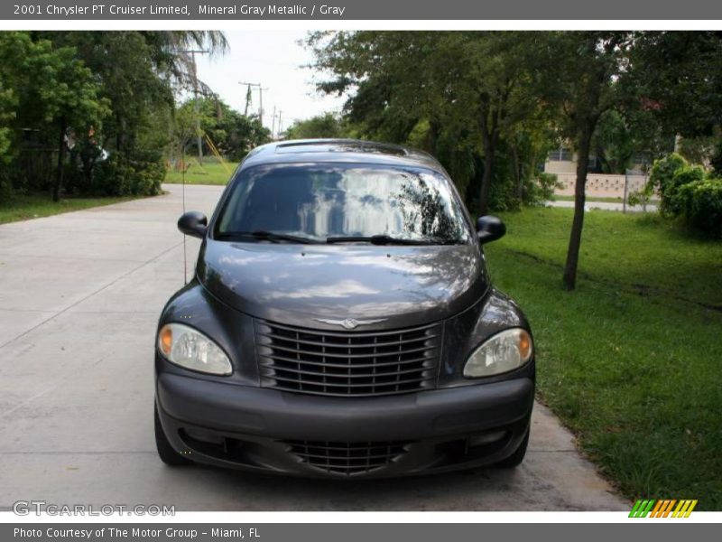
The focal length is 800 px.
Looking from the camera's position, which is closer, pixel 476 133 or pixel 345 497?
pixel 345 497

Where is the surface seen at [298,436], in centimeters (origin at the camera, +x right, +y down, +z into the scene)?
(-29, 78, 376)

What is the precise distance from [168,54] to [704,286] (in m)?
19.9

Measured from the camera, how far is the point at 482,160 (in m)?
25.5

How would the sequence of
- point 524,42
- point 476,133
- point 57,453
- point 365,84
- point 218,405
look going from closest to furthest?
point 218,405 → point 57,453 → point 524,42 → point 476,133 → point 365,84

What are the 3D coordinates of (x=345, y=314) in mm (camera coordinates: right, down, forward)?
(-78, 215, 3939)

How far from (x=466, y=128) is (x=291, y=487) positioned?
14729 millimetres

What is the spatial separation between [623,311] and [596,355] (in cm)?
271

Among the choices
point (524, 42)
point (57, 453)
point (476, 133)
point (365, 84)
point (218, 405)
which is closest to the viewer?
point (218, 405)

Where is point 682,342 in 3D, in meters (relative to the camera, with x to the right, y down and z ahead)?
(3.12, 0.70, 7.79)

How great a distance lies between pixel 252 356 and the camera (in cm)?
393

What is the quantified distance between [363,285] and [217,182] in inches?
1481

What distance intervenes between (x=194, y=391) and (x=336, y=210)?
177 centimetres

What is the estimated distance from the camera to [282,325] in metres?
3.95

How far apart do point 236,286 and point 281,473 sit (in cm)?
100

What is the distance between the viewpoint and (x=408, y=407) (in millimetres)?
3816

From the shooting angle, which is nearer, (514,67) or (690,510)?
(690,510)

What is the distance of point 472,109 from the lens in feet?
48.6

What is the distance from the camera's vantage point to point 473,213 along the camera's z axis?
25.4m

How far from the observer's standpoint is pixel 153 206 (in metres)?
23.7

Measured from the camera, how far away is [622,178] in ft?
127

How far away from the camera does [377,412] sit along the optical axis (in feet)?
12.4

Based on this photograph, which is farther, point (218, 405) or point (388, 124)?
point (388, 124)
